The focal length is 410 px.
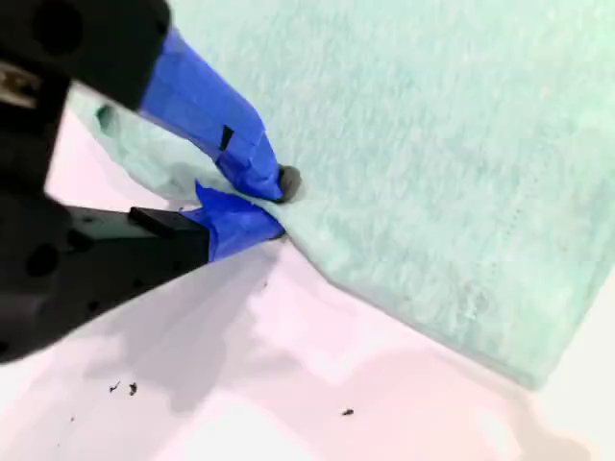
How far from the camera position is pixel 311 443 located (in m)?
0.121

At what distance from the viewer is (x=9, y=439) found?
5.92 inches

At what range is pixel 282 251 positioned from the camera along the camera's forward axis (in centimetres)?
14.0

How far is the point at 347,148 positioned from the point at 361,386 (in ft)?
0.261

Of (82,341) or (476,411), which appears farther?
(82,341)

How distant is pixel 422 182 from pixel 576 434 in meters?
0.080

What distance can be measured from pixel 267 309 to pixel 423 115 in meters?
0.085

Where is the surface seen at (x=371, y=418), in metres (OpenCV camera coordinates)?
(0.012, 0.061, 0.119)

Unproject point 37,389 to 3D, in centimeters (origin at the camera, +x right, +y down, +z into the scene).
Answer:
(-10.4, 6.6, 15.3)

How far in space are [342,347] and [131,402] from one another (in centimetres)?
7.6

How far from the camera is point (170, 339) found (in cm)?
14.4

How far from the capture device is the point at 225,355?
13.6 centimetres

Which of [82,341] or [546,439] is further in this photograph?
[82,341]

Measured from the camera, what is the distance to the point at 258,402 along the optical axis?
129 millimetres

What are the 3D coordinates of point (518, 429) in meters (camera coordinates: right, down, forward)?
(0.048, 0.058, 0.108)

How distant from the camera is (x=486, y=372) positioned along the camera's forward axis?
0.110 metres

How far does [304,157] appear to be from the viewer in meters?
0.134

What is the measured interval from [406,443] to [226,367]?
6.0 cm

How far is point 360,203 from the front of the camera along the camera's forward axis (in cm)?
12.4

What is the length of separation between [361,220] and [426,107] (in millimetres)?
45
